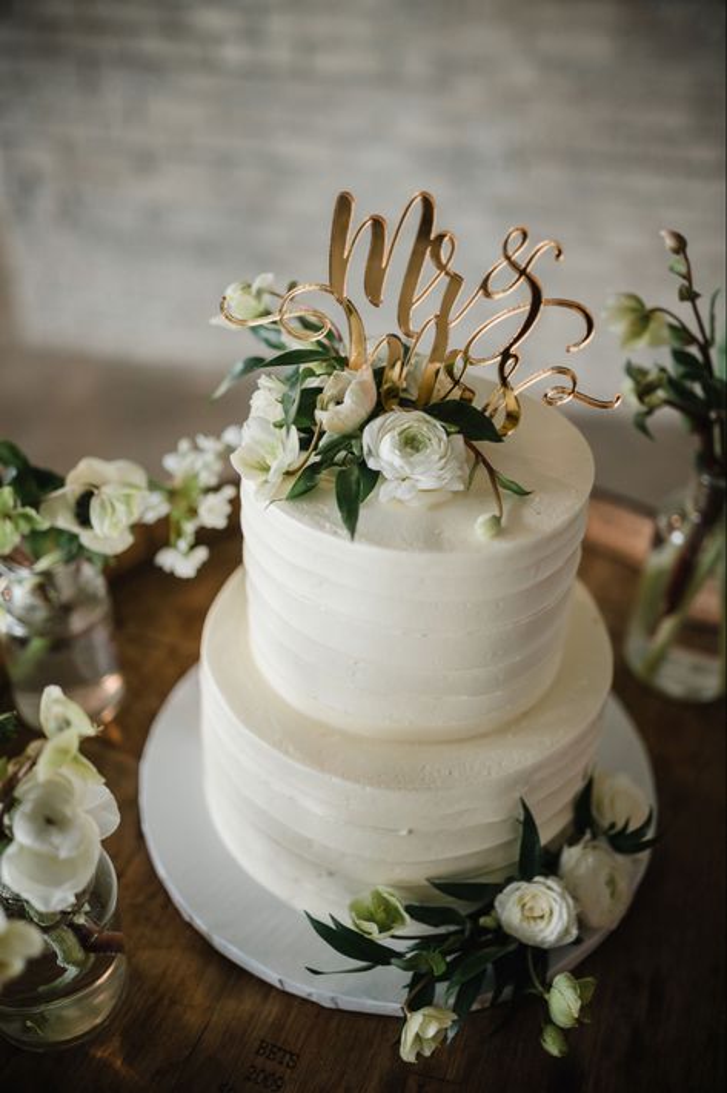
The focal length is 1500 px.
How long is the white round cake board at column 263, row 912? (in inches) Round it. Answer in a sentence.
Measured along its longest side, the white round cake board at column 263, row 912 is about 10 in.

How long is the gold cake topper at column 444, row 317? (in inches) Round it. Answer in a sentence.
Measured along its longest side, the gold cake topper at column 444, row 317 is about 7 in.

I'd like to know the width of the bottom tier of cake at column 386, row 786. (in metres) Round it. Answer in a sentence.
The estimated width of the bottom tier of cake at column 386, row 786 is 0.18 m.

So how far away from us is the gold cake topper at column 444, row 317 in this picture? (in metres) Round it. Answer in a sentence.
Seen from the camera, the gold cake topper at column 444, row 317 lies at a depth of 0.63 m.

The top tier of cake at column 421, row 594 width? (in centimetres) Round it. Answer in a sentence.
The top tier of cake at column 421, row 594 is roughly 15 cm across.

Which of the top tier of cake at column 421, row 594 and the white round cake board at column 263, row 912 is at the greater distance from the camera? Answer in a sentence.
Given the top tier of cake at column 421, row 594 and the white round cake board at column 263, row 912, the farther one from the lens is the white round cake board.

